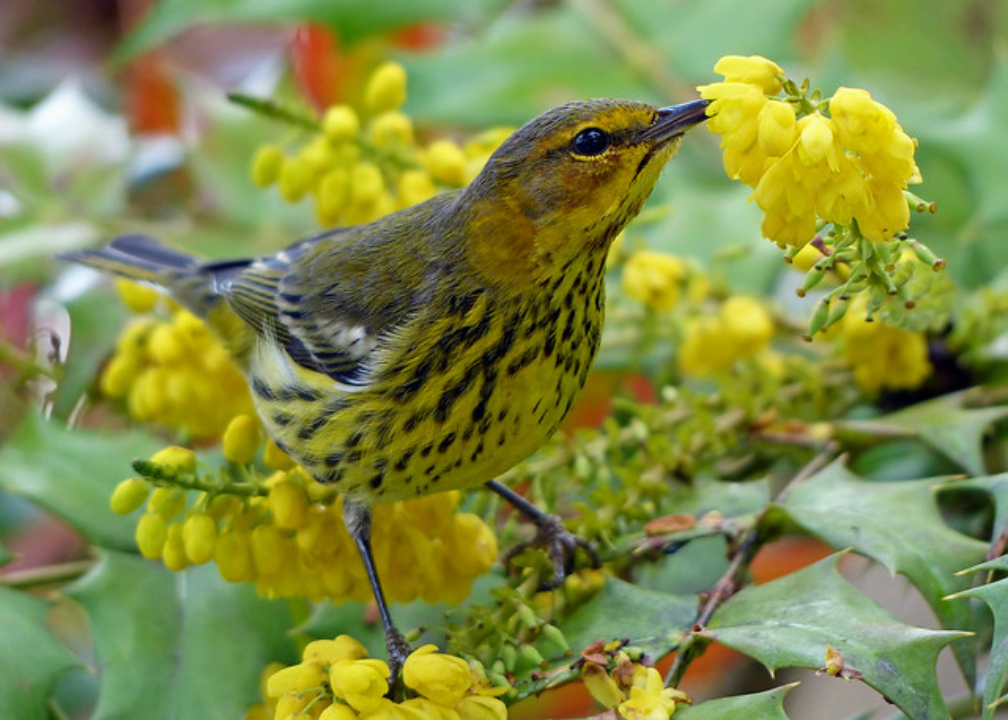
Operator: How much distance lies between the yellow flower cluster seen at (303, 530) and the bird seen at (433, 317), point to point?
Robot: About 4.3 cm, straight-line.
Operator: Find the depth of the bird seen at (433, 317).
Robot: Roughly 30.4 cm from the viewpoint.
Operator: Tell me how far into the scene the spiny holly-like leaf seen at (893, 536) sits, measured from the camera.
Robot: It's about 27.2 cm away.
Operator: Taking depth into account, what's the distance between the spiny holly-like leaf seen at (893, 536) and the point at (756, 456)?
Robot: Approximately 5.7 cm.
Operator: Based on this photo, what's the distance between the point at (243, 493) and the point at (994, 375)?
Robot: I'd say 14.1 cm.
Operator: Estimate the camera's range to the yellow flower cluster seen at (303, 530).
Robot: The depth is 28.5 cm.
